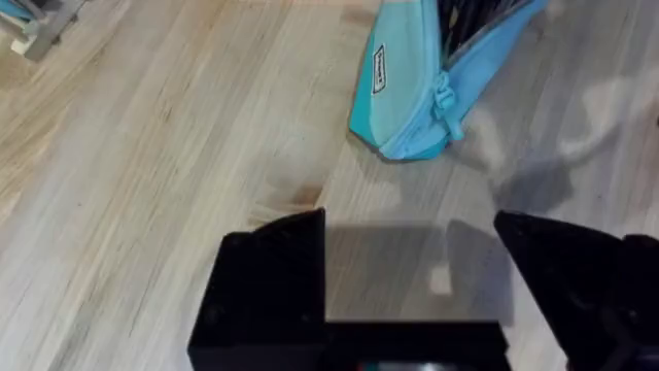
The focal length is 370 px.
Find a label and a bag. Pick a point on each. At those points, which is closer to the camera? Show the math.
Label: at (378, 57), depth ≈ 27.9 cm
Bag: at (428, 71), depth ≈ 22.9 cm
Compare the depths: 22.9 < 27.9
Closer to the camera: bag
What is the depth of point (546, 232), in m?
0.18
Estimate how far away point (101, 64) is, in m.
0.33
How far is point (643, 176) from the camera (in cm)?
29.7
